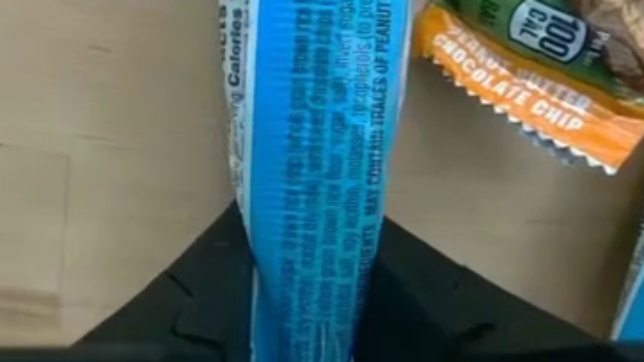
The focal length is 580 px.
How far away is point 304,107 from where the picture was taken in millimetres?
75

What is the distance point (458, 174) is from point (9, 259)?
82mm

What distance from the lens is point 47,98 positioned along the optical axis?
0.092 m

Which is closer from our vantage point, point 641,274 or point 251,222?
point 251,222

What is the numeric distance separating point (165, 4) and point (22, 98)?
2.9 centimetres

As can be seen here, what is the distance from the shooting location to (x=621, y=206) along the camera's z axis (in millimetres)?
118

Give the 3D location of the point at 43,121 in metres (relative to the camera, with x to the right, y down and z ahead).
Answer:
(-0.047, -0.010, 0.093)

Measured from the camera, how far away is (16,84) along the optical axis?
90mm

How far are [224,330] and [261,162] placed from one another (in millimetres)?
24

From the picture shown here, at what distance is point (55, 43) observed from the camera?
90mm

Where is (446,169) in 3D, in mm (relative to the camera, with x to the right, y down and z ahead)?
(22, -2, 109)

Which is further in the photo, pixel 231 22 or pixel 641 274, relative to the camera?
pixel 641 274

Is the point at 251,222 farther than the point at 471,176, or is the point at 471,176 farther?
the point at 471,176

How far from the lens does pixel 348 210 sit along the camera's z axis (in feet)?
0.262

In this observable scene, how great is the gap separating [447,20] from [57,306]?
8.5 centimetres

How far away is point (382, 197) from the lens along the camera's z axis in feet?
0.266

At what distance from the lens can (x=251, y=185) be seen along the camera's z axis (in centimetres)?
7.8

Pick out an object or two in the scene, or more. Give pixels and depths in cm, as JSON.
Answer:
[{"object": "blue bar", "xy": [309, 118], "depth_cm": 7.5}, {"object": "green-and-orange wrapper", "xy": [577, 25], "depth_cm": 8.7}]
